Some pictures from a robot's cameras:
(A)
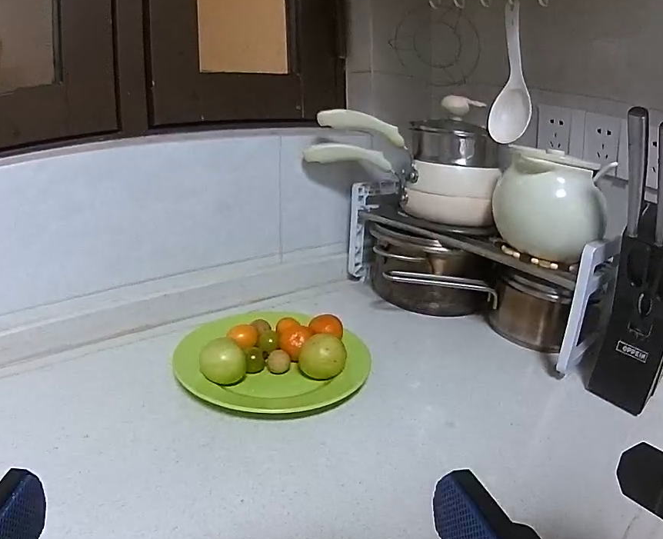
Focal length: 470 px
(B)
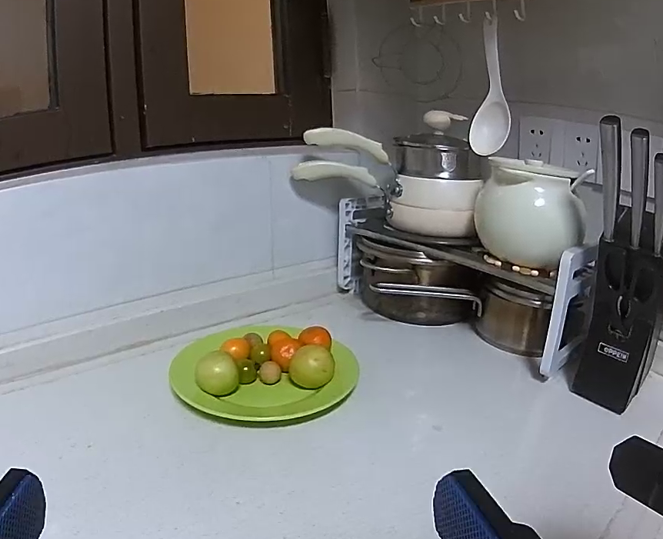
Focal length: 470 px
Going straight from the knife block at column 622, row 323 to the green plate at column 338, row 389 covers 35.6 cm.
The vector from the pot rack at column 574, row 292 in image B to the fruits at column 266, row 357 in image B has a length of 40.1 cm.
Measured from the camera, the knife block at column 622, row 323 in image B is 49.1 cm away.
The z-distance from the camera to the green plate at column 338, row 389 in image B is 51.0 cm.
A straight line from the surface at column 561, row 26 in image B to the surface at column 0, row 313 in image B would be 93.0 cm long.
